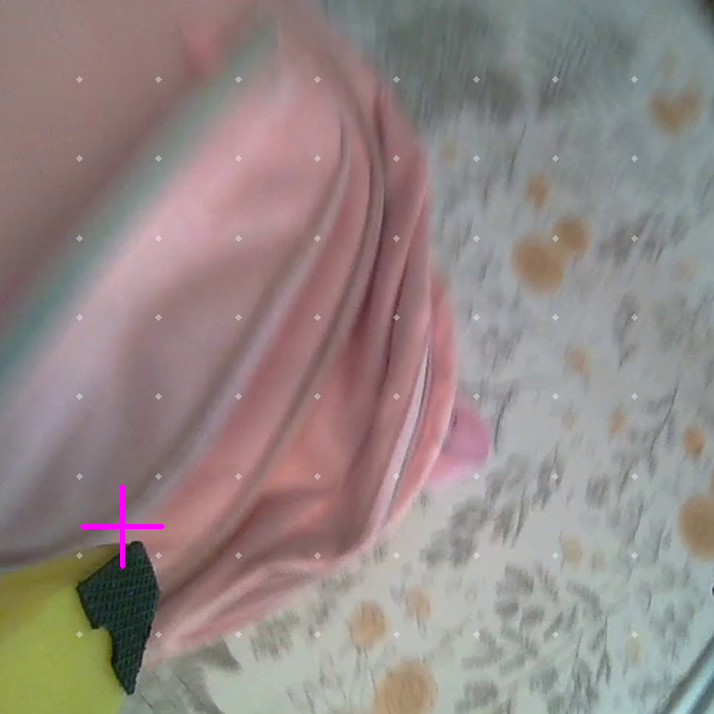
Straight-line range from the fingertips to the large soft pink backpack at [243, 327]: 12.5 cm.
